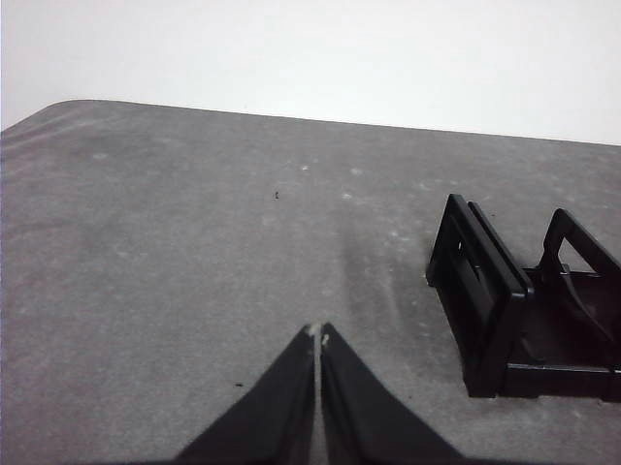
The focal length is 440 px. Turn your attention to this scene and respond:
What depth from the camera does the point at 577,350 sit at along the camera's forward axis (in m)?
0.30

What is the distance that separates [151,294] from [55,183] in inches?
8.46

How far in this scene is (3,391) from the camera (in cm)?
23.7

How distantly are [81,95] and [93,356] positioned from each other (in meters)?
0.56

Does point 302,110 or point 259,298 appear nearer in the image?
point 259,298

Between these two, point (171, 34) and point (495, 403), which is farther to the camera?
point (171, 34)

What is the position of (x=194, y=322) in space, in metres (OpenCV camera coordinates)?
(-0.083, 0.060, 0.297)

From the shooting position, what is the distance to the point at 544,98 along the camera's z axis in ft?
2.22

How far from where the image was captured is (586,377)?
0.26 metres

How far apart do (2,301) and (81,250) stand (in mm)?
69

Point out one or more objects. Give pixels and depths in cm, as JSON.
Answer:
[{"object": "rack", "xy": [514, 309], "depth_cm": 23.1}]

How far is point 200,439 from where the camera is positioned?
0.239 ft

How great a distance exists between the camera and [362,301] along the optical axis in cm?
33.0

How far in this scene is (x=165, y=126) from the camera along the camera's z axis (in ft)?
2.02

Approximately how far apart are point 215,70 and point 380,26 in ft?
0.82

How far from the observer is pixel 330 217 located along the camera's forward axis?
1.432ft

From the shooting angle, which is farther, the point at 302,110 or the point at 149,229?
the point at 302,110

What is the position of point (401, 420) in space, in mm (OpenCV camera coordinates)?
(14, 32, 76)
